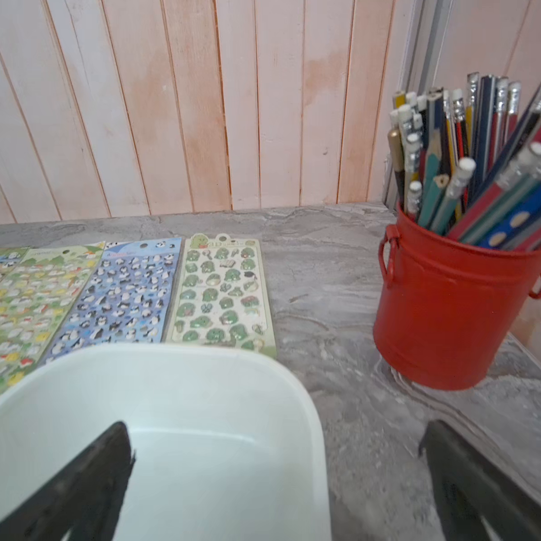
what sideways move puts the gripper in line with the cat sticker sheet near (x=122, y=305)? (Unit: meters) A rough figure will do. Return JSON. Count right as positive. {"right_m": -0.16}
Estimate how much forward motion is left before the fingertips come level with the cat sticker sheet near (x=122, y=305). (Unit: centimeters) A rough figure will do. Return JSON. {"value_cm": 20}
